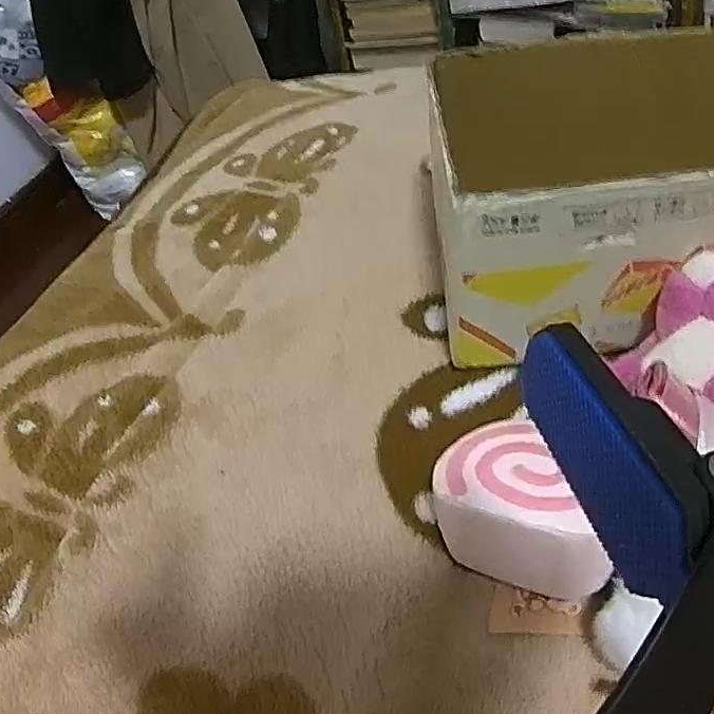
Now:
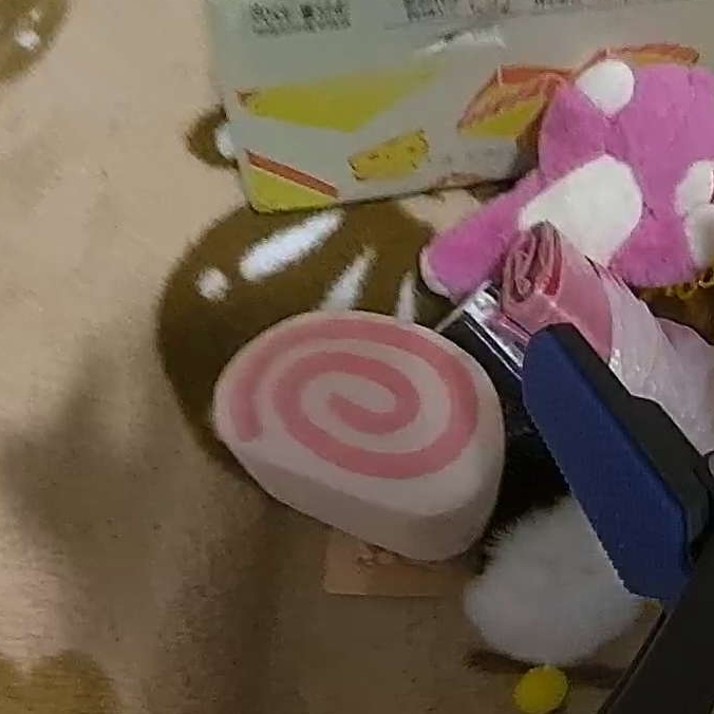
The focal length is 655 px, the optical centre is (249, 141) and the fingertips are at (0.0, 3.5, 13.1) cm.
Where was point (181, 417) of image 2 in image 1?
[391, 505]
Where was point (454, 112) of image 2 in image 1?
[600, 293]
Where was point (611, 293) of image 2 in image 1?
[701, 402]
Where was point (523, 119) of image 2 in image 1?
[646, 299]
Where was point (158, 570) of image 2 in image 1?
[365, 610]
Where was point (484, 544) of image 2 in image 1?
[608, 587]
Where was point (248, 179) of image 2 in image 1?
[454, 342]
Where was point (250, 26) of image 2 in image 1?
[480, 229]
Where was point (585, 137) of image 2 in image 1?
[687, 306]
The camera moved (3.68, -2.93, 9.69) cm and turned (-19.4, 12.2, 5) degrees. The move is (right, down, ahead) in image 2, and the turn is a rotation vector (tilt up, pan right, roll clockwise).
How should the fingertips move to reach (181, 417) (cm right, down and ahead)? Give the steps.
In image 1: (391, 505)
Lens distortion: too large to triangulate
Depth ≈ 20.7 cm
Right of the camera ≈ -2.3 cm
Down from the camera ≈ 9.4 cm
From the fingertips = (right, down, depth) - fingertips = (-2.3, 9.4, 20.7) - (0.0, 3.5, 13.1) = (-2.3, 5.9, 7.6) cm
Would the fingertips close on that exact spot? no
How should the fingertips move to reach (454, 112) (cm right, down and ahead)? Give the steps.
In image 1: (600, 293)
Lens distortion: too large to triangulate
Depth ≈ 21.0 cm
Right of the camera ≈ 6.8 cm
Down from the camera ≈ -1.0 cm
From the fingertips = (right, down, depth) - fingertips = (6.8, -1.0, 21.0) - (0.0, 3.5, 13.1) = (6.8, -4.5, 7.9) cm
Would the fingertips close on that exact spot? no
